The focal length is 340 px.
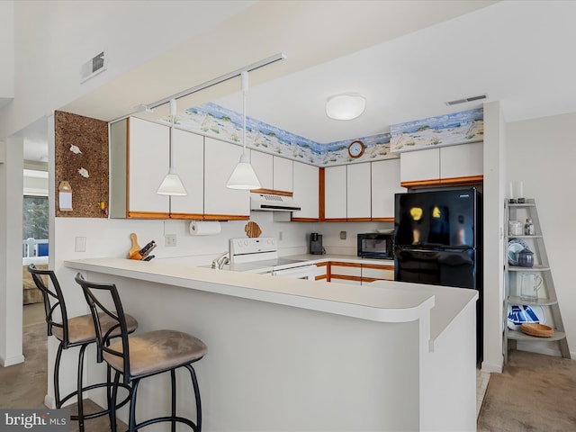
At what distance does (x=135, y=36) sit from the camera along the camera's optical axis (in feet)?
5.64

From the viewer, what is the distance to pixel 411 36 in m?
2.00

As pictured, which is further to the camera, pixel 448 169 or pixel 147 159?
pixel 448 169

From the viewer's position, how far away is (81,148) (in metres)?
2.48

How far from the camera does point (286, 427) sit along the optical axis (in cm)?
146

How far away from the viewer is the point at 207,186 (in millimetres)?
3076

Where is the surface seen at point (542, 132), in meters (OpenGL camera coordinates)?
(2.59, 0.85, -3.50)

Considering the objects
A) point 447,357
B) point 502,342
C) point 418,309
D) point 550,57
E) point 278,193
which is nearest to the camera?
point 418,309

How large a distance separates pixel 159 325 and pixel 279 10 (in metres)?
1.75

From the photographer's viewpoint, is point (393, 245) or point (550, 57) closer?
point (550, 57)

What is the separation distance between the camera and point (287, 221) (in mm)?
4367

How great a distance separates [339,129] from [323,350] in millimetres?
3015

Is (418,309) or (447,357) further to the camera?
(447,357)

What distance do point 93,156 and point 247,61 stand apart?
1565 mm

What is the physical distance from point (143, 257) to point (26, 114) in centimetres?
147

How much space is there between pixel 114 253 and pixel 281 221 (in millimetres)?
2121

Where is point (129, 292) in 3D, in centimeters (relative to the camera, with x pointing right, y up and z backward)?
(-105, -50, -226)

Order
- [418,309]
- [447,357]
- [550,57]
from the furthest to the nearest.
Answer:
[550,57] > [447,357] > [418,309]

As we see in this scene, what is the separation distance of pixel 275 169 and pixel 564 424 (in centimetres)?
318

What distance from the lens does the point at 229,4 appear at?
1.30 m

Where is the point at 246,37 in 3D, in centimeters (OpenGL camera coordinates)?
(-18, 75, -145)

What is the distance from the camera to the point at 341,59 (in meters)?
2.28

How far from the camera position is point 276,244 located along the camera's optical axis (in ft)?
14.3
